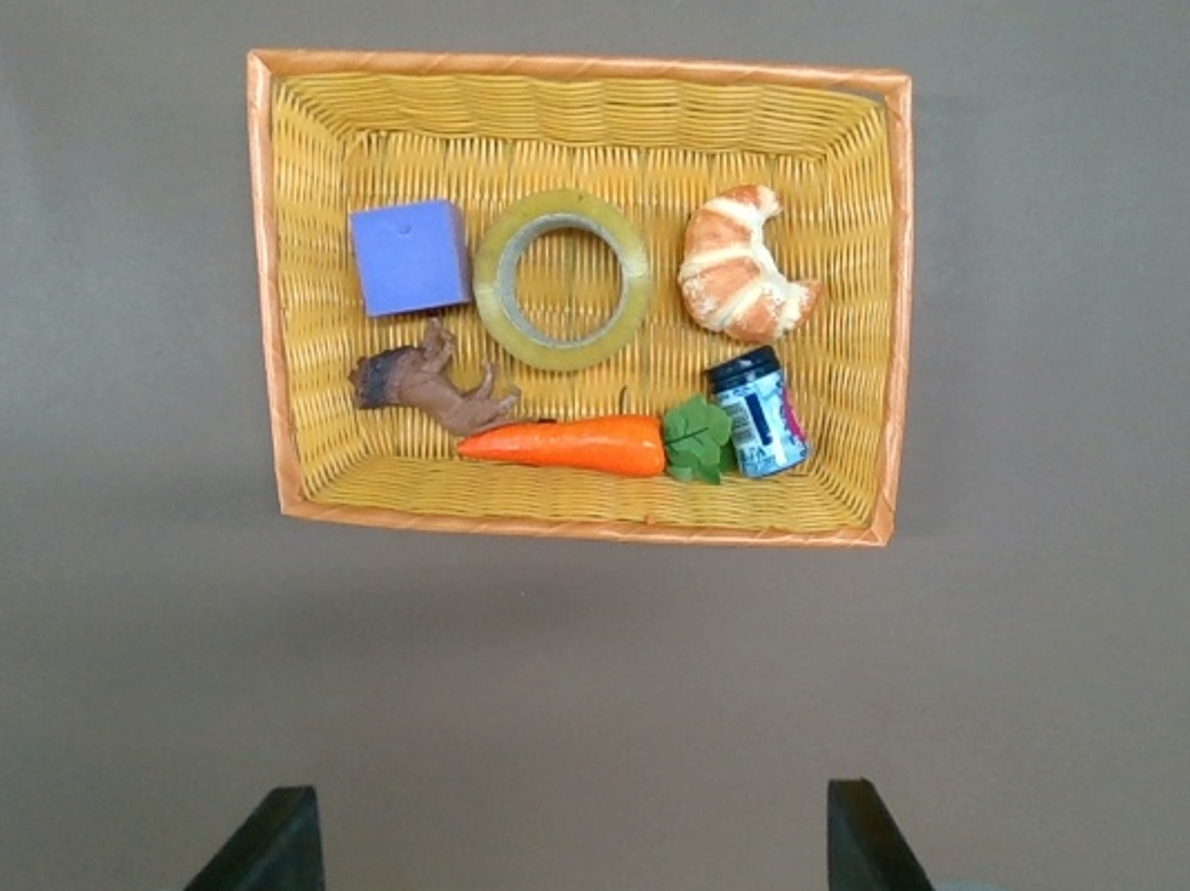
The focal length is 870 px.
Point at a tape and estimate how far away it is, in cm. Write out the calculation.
Pixel: (562, 210)
Opposite edges: (563, 190), (563, 370)
Apparent size = 370 − 190 = 180 px
Actual size ≈ 11.6 cm
Depth = focal length × actual size / apparent size = 870 × 11.6 / 180 = 56.1 cm
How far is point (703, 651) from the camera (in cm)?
62.7
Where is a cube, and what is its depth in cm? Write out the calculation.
Pixel: (413, 261)
Opposite edges: (404, 206), (419, 310)
Apparent size = √((419 − 404)² + (310 − 206)²) = 105 px
Actual size ≈ 6.3 cm
Depth = focal length × actual size / apparent size = 870 × 6.3 / 105 = 52.2 cm
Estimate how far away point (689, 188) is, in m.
0.573
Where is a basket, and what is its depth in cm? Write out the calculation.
Pixel: (357, 132)
Opposite edges: (261, 291), (907, 306)
Apparent size = √((907 − 261)² + (306 − 291)²) = 646 px
Actual size ≈ 39.5 cm
Depth = focal length × actual size / apparent size = 870 × 39.5 / 646 = 53.2 cm
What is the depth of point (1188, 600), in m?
0.612
